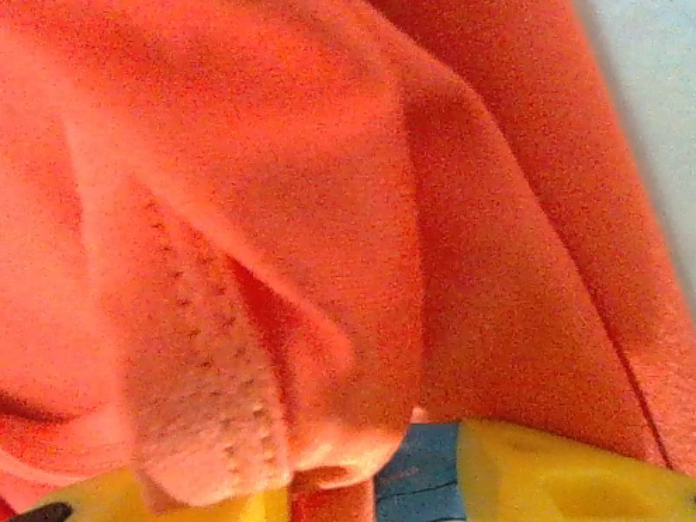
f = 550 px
Question: Quick one: depth of the spot at 312,125?
Answer: 6.3 centimetres.

Question: Quick one: depth of the spot at 445,352?
Answer: 8.0 centimetres.

Question: Quick one: depth of the spot at 464,421?
Answer: 8.8 centimetres.

Question: Quick one: depth of the spot at 602,379?
Answer: 7.2 centimetres.

Question: Quick one: depth of the spot at 42,71?
Answer: 6.2 centimetres.

